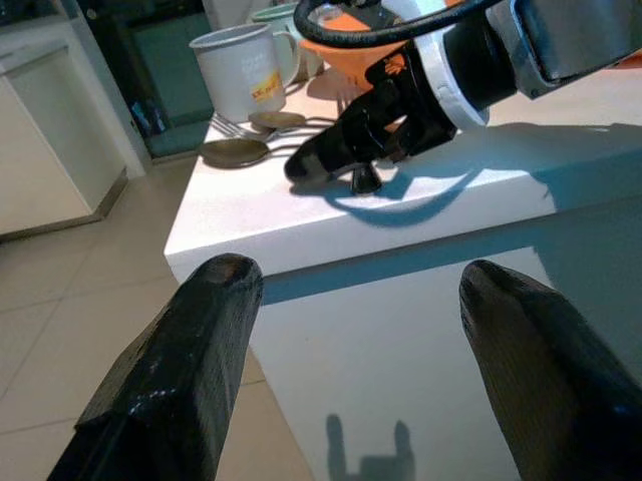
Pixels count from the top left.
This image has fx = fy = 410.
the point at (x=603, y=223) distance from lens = 10.8 inches
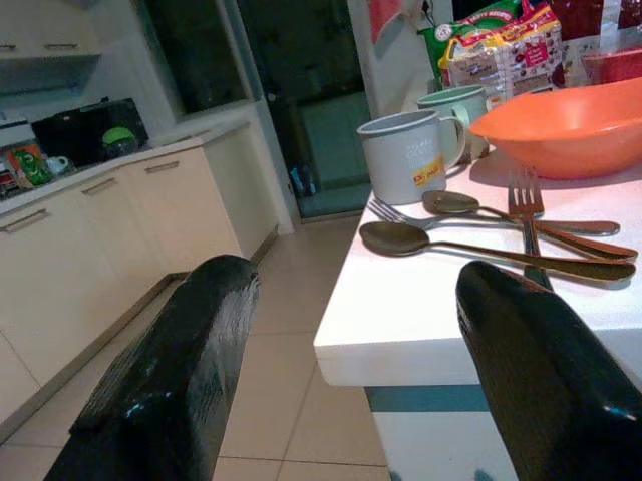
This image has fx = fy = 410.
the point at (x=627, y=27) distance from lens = 18.4 inches
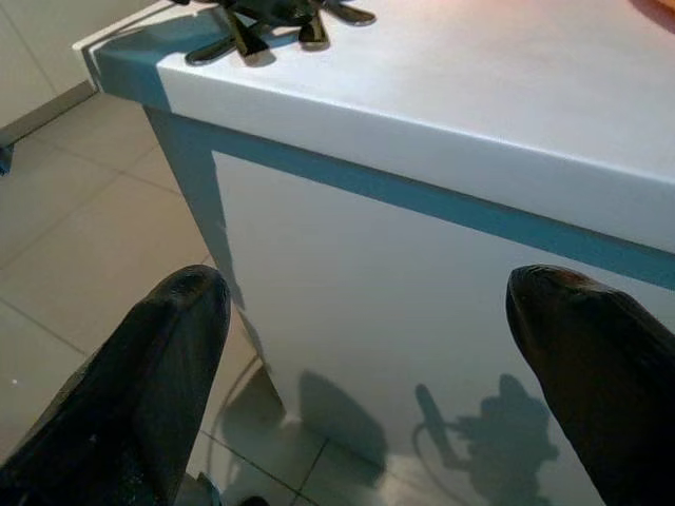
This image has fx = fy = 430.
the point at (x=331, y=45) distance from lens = 10.4 inches
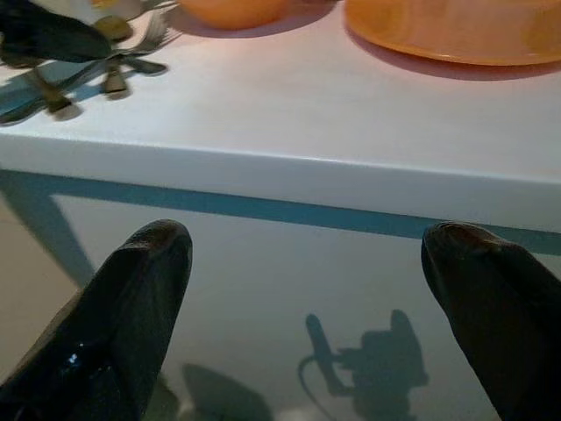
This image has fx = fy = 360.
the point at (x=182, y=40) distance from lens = 13.3 inches
